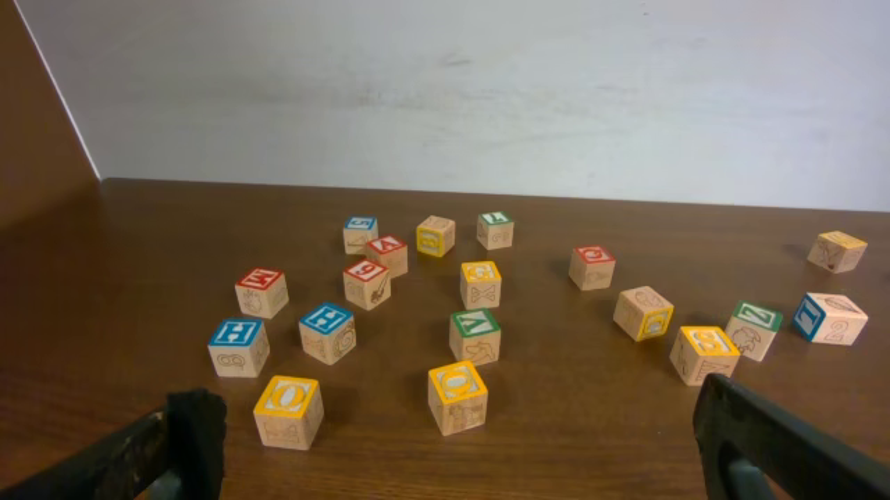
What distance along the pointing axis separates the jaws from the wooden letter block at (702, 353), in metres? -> Something like 0.180 metres.
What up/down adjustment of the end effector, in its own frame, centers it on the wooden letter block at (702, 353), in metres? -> You'd move 0.130 metres down.
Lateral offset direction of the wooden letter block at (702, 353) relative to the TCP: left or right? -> That's right.
